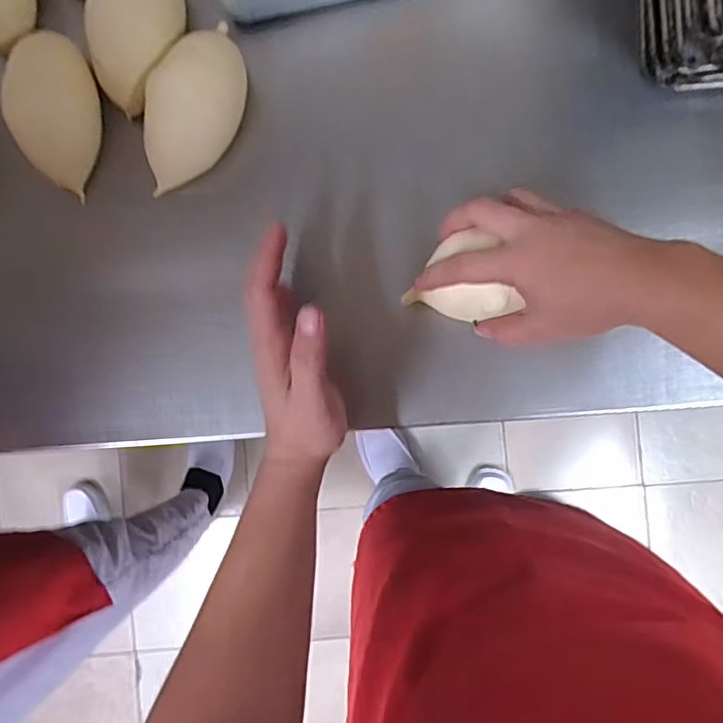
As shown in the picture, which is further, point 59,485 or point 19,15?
point 59,485

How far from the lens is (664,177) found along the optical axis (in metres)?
0.476

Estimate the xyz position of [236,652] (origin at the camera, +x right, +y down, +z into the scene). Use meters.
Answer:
(-0.076, 0.178, 0.349)

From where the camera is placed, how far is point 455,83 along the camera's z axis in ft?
1.688

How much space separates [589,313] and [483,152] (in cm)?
20.2

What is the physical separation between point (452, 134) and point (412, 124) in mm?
37

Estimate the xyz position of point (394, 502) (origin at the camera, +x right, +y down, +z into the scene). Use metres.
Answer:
(0.042, 0.180, 0.729)

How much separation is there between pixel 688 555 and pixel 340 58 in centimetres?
131.1

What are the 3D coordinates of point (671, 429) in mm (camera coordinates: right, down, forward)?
(709, 157, 1300)

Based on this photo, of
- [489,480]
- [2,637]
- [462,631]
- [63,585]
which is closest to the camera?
[462,631]

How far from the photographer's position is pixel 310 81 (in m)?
0.516

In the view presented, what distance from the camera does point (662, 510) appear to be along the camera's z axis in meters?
1.304

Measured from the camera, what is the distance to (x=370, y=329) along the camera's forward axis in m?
0.496

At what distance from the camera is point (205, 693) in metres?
0.332

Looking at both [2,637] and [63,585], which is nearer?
[2,637]

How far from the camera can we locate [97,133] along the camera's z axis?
50.6cm

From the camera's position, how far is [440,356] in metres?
0.502

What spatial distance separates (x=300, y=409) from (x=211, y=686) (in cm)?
17.2

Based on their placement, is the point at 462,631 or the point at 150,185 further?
the point at 150,185

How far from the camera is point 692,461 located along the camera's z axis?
129.1 centimetres

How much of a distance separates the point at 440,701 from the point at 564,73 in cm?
50.2

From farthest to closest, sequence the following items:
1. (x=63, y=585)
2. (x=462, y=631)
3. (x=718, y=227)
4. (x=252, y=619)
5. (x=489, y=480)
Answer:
(x=489, y=480)
(x=63, y=585)
(x=718, y=227)
(x=462, y=631)
(x=252, y=619)

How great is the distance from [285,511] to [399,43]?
41.7 centimetres
